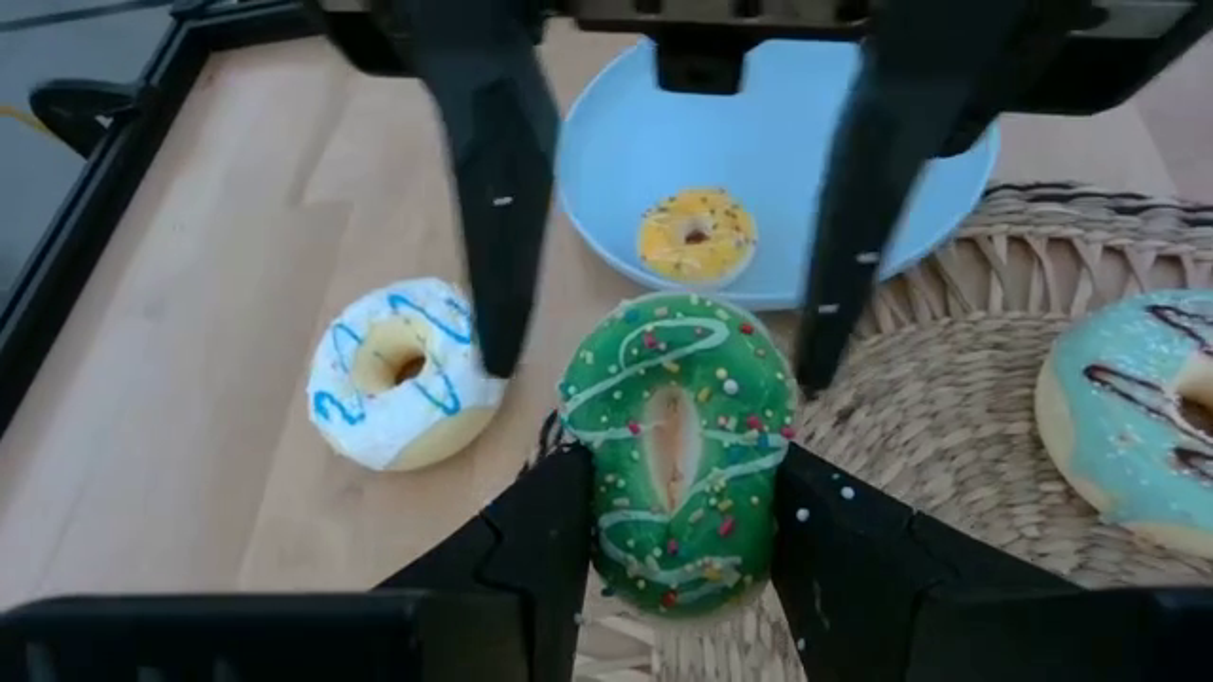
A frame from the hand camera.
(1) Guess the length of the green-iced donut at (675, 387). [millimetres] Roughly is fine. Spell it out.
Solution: Forty-seven millimetres.
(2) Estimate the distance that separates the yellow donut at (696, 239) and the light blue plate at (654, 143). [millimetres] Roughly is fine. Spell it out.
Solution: Seventy-one millimetres.
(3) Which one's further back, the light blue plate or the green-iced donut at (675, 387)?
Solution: The light blue plate.
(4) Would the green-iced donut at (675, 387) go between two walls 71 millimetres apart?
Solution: Yes.
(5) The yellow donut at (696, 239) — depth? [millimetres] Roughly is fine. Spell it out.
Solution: Two hundred forty-one millimetres.
